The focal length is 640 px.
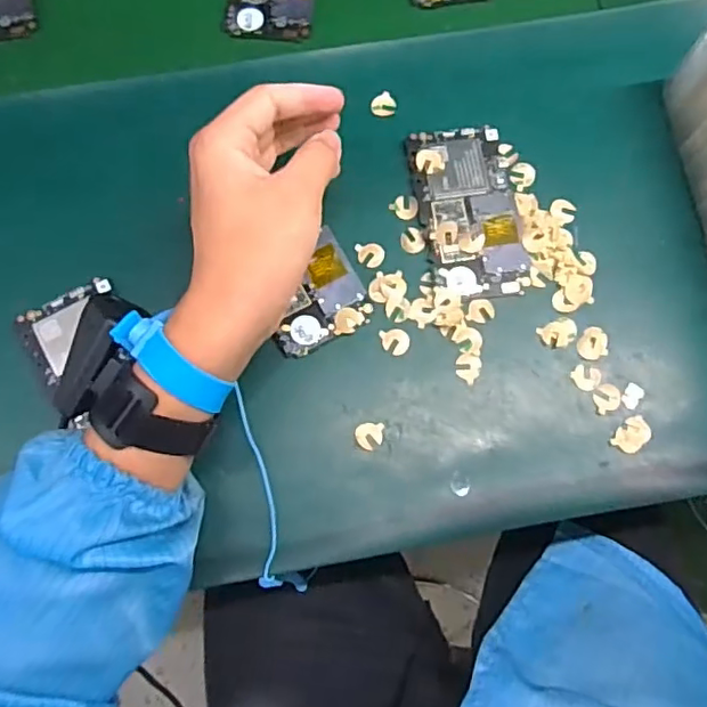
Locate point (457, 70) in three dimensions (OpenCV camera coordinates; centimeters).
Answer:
(7.7, -20.9, 47.5)

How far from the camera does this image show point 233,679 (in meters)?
0.54

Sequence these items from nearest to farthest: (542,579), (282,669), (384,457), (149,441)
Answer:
(149,441), (384,457), (282,669), (542,579)

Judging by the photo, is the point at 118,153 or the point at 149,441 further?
the point at 118,153

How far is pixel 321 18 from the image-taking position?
489 mm

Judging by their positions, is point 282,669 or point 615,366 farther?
point 282,669

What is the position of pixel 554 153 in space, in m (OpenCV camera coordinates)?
(0.145, -0.145, 0.464)

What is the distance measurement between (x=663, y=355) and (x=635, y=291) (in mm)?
47

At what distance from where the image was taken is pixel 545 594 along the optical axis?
57.3 cm

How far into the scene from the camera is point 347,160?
0.45m

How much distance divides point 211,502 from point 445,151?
0.28 meters

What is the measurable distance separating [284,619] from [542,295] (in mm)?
331

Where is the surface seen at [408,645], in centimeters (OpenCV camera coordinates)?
(4.7, 24.7, 54.4)

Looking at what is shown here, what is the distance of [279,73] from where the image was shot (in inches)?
17.95

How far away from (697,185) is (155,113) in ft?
1.25

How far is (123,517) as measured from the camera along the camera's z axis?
1.056 feet

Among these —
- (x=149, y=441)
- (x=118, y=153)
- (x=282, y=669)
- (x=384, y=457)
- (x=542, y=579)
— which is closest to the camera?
(x=149, y=441)

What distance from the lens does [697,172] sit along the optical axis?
17.43 inches

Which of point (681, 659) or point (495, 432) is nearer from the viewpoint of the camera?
point (495, 432)

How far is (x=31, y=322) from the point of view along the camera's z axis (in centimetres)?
41.5

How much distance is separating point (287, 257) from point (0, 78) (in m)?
0.31

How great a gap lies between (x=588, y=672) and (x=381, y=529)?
252mm

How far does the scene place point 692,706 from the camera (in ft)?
1.67
